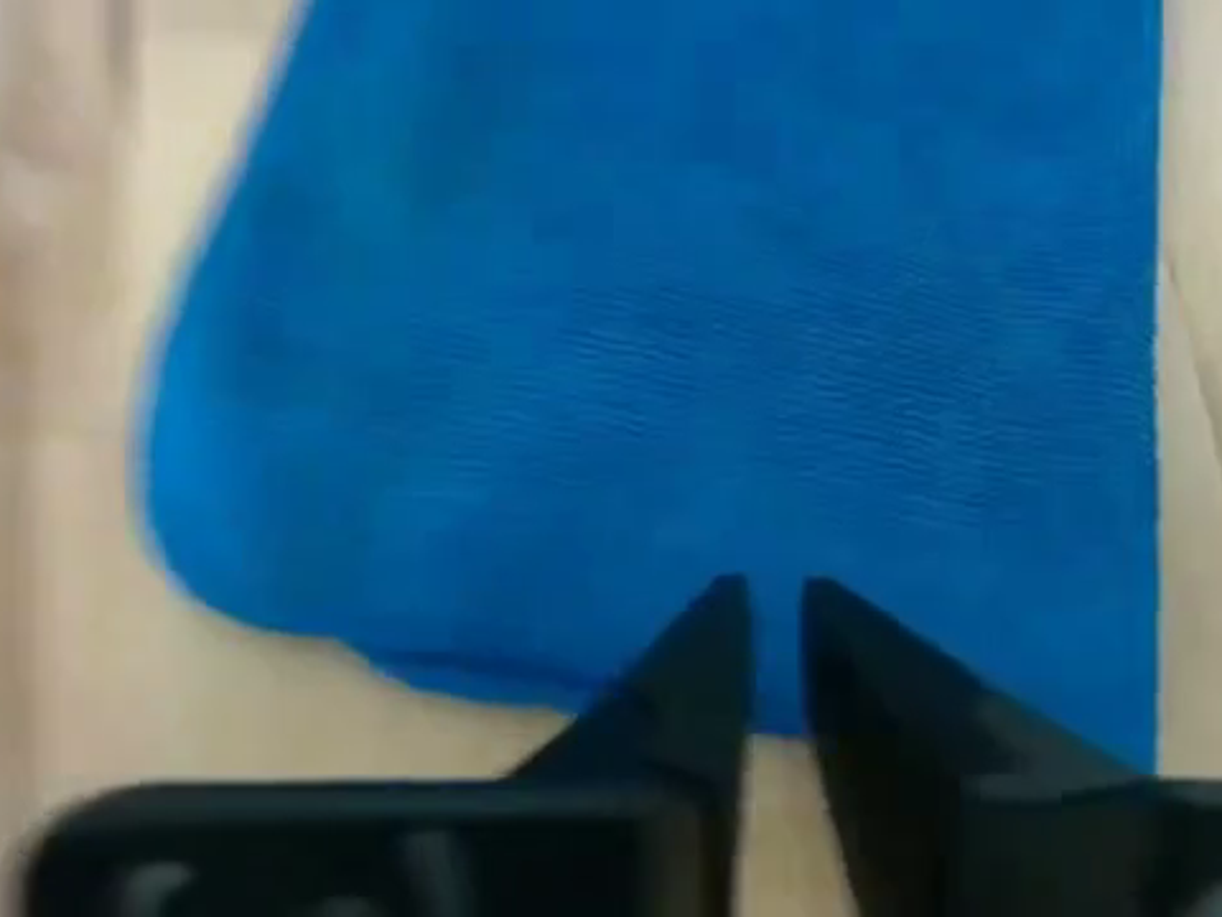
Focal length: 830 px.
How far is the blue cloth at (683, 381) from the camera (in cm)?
13.2
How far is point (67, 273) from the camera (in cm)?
11.8
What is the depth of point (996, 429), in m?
0.14
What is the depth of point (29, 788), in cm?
10.3
